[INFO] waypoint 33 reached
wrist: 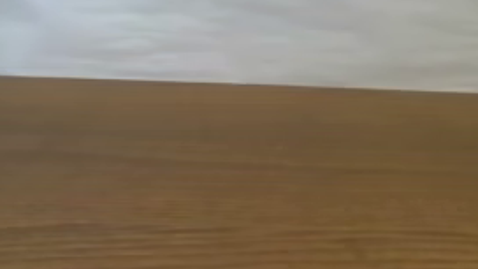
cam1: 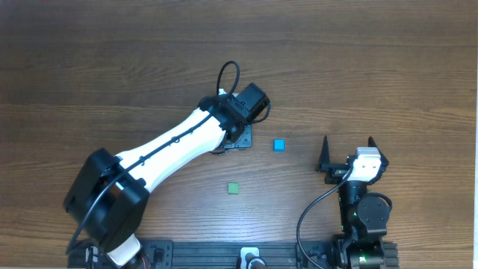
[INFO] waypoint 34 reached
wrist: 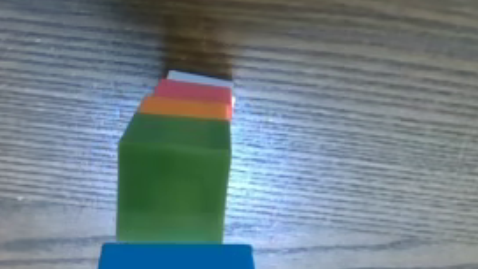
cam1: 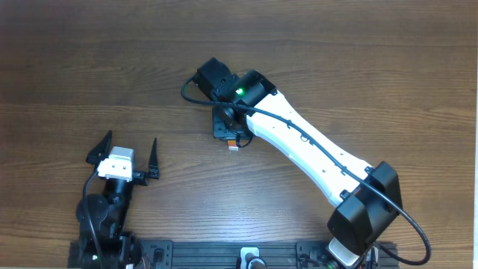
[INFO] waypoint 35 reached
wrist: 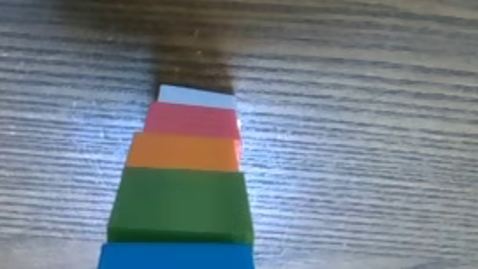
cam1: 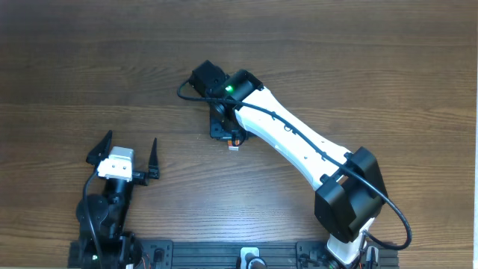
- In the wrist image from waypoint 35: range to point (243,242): 9.9 centimetres
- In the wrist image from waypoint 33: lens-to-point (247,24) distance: 62.5 centimetres
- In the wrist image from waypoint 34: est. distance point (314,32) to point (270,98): 3.0 centimetres
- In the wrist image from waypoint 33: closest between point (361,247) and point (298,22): Point (361,247)
